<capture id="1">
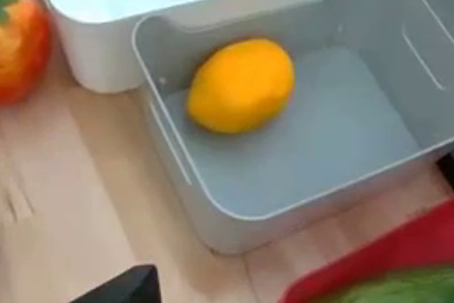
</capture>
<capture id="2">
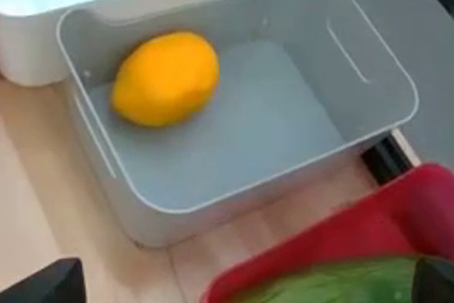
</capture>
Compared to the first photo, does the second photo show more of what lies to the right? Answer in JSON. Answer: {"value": "yes"}
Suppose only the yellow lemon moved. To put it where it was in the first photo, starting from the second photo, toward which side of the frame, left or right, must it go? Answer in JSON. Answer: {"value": "right"}
